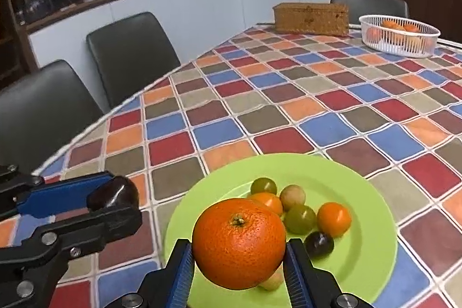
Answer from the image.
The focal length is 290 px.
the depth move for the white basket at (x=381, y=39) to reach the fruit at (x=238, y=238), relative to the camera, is closer
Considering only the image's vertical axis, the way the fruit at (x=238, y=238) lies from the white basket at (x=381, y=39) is down.
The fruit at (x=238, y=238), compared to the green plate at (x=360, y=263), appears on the left side in the image.
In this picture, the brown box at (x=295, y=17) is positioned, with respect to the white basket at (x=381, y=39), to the left.
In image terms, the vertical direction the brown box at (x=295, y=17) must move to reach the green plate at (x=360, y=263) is down.
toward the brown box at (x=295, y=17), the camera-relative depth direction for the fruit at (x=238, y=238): farther
